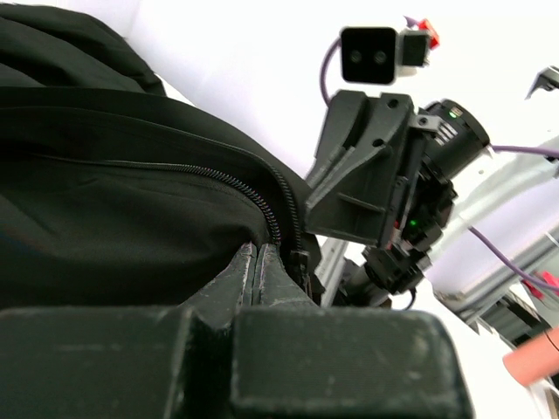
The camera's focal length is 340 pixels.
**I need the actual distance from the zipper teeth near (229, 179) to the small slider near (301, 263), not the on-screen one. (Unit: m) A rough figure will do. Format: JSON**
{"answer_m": 0.06}

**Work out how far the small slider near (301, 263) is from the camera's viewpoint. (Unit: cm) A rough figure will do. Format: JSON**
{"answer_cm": 15}

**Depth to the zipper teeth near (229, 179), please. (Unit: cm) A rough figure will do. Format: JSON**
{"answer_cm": 17}

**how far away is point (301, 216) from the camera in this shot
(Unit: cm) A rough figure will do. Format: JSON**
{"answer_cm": 17}

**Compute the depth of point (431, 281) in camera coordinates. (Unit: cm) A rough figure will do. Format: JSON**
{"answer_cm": 79}

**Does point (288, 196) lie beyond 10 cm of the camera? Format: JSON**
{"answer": true}

